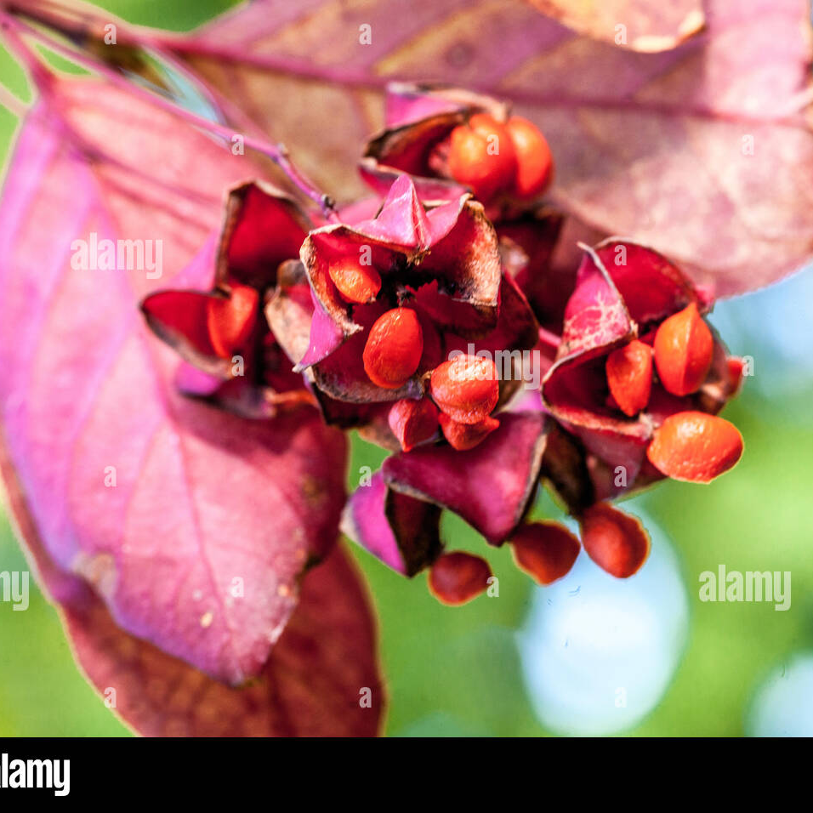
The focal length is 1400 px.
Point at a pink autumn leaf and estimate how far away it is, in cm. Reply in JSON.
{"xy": [121, 406], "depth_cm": 13.9}
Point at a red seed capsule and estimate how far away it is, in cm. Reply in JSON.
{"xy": [696, 447], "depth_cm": 11.6}
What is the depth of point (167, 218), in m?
0.14
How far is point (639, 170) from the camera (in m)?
0.14
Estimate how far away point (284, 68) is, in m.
0.15
